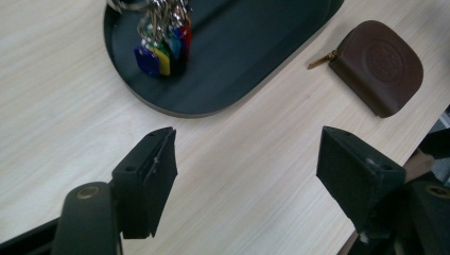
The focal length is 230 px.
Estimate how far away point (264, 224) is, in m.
0.239
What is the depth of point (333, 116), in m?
0.275
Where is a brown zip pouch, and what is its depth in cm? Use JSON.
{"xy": [376, 63], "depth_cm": 26.7}
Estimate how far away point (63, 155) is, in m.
0.202
